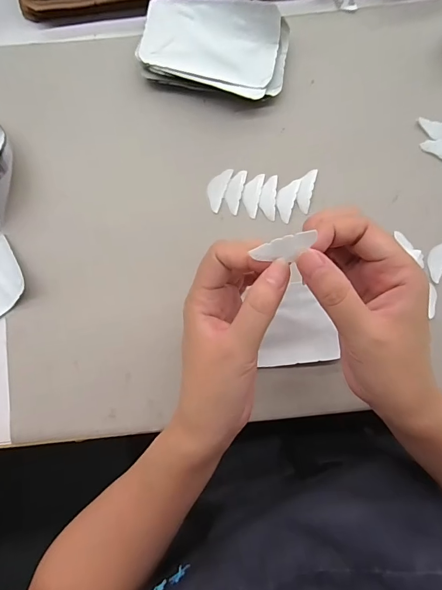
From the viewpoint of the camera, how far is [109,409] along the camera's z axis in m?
0.333

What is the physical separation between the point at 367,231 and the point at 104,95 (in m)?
0.278

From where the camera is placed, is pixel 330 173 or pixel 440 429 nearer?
pixel 440 429

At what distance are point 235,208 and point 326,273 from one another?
156mm

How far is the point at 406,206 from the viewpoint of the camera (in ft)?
1.129

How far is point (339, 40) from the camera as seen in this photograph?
0.354 m

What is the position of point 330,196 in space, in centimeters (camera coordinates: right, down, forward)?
(9.9, -9.0, 34.5)

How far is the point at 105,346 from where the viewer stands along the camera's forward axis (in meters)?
0.338

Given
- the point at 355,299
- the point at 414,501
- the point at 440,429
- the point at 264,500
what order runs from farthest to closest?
the point at 264,500
the point at 414,501
the point at 440,429
the point at 355,299

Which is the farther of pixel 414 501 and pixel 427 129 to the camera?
pixel 427 129

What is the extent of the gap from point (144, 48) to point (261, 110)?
0.380 ft

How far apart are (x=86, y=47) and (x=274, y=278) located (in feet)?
0.996

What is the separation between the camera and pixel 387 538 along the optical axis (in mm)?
249

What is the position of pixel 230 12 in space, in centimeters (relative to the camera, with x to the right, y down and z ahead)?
(0.8, -25.0, 33.7)

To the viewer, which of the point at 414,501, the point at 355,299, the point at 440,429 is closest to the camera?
the point at 355,299

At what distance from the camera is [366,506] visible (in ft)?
0.887

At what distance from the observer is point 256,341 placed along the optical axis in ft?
0.718

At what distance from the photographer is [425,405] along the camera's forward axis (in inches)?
9.08

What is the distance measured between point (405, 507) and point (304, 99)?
0.345m

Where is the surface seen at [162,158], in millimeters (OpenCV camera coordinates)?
(-54, -127, 353)

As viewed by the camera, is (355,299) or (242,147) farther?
(242,147)

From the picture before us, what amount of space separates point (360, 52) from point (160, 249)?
0.849 ft

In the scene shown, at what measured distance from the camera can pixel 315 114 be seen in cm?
35.1
